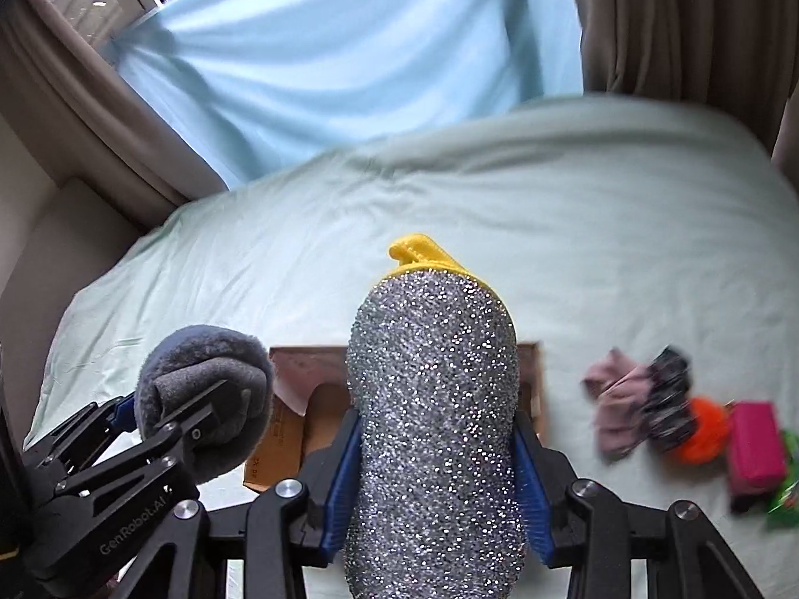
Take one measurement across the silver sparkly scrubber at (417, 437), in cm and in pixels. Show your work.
Physical size ~ 4.5 cm
Edge pixels: (362, 437), (512, 439)
Size in pixels = sqrt((512 - 362)**2 + (439 - 437)**2) = 150 px
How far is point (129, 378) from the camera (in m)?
0.597
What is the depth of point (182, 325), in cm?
61.3
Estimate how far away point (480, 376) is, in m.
0.102
